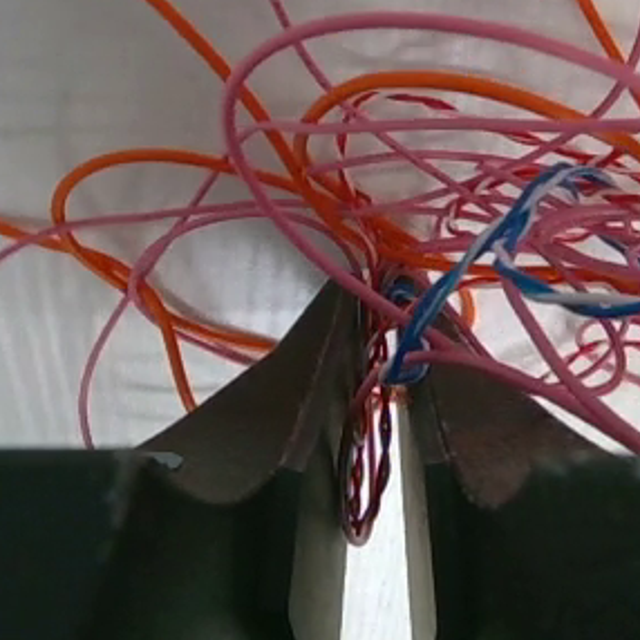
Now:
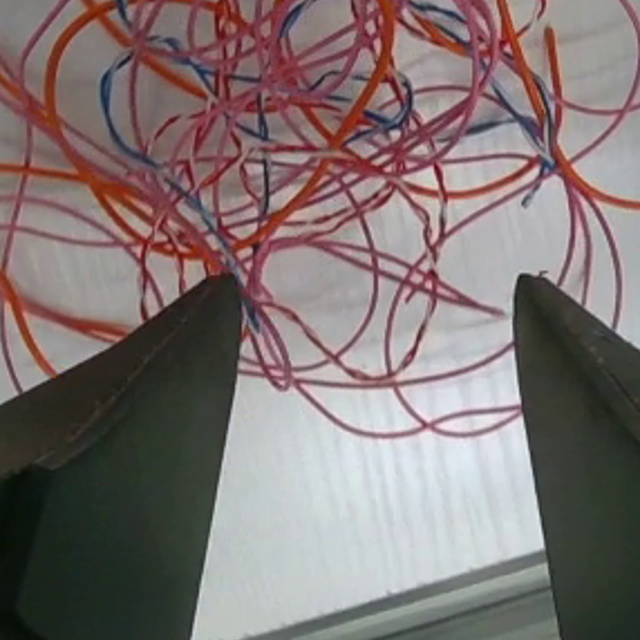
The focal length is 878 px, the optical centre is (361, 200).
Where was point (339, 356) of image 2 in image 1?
hidden
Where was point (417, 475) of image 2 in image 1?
hidden
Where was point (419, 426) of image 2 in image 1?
hidden
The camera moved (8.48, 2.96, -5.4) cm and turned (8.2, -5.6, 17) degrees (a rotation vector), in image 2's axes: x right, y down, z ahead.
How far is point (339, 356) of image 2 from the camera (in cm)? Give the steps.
In image 1: hidden, so can't triangulate
Depth: about 22.6 cm
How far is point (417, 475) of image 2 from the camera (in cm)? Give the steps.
In image 1: hidden, so can't triangulate
Depth: about 24.4 cm
